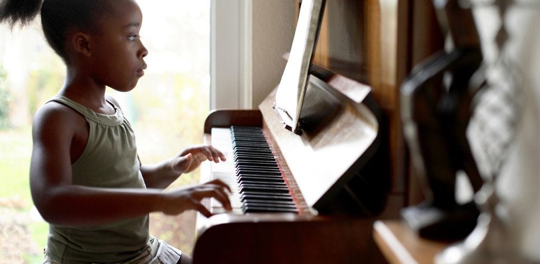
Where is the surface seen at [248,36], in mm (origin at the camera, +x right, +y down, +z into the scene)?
(-88, -385, 2391)

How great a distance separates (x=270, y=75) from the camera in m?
2.34

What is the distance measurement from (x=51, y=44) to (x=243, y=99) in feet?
3.42

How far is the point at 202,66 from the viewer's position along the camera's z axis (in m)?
2.54

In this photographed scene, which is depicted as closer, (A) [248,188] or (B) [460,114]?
(B) [460,114]

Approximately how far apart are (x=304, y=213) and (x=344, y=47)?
0.52 metres

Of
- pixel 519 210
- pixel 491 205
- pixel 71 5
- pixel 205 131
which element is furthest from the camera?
pixel 205 131

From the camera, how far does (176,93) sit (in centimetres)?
252

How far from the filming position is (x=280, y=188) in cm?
124

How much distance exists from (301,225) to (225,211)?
154 mm

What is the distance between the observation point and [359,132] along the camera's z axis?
3.56 feet

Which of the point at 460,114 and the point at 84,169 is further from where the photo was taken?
the point at 84,169

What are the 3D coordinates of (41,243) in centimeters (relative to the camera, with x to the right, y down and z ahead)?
(-99, 48, 258)

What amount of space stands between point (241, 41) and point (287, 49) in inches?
9.3

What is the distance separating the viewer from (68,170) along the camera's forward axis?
123cm

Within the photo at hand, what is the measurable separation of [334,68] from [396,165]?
1.95 feet

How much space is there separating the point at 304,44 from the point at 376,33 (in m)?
0.25

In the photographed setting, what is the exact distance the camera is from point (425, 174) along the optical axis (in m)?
0.72

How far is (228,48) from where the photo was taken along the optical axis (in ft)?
8.23

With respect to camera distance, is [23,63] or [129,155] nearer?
[129,155]

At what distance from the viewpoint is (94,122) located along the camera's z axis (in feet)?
4.74

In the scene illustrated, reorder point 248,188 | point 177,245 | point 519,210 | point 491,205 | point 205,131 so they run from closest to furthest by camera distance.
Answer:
point 491,205 < point 519,210 < point 248,188 < point 205,131 < point 177,245

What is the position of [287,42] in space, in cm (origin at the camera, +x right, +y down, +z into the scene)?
(7, -35, 236)
